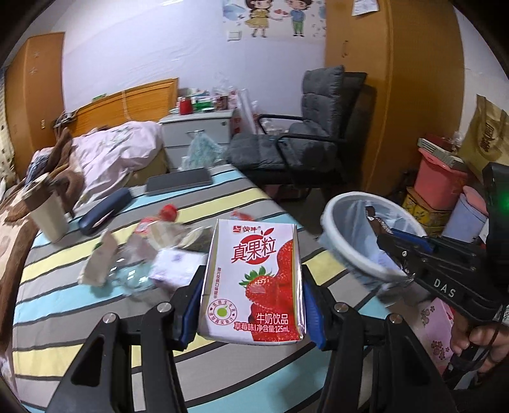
larger camera distance the trash bin or the strawberry milk carton: The trash bin
width (the strawberry milk carton): 0.05m
spatial distance the strawberry milk carton at (254,280) to the trash bin at (347,251): 0.23m
